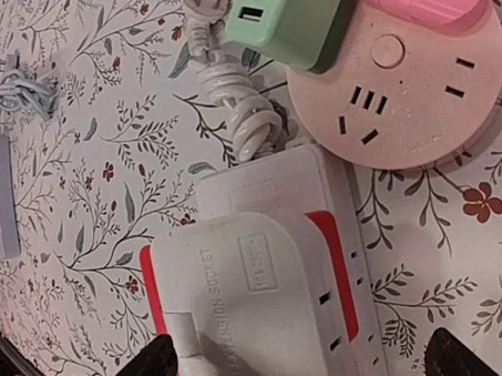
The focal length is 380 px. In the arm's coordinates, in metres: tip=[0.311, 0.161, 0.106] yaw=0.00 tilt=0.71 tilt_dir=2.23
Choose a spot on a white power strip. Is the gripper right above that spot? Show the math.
White power strip: pixel (290, 183)
Where the gripper would land: (300, 354)
Gap right in the picture ≈ -0.037 m
Gap up in the picture ≈ 0.050 m
Picture right, in the arm's axes = (cos(yaw), sin(yaw)) = (cos(0.00), sin(0.00)) = (1.000, 0.000)
Picture up, in the arm's axes = (-sin(yaw), cos(yaw)) = (0.000, 1.000)
Move = gap right * picture right + gap up * picture up = -0.037 * (1.000, 0.000) + 0.050 * (0.000, 1.000) = (-0.037, 0.050) m
New position = tip + move = (0.311, 0.161) + (-0.037, 0.050) = (0.274, 0.211) m
Distance to move = sqrt((-0.037)^2 + 0.050^2) = 0.062 m
Lined up (within 0.02 m)? 0.062 >= 0.02, so no
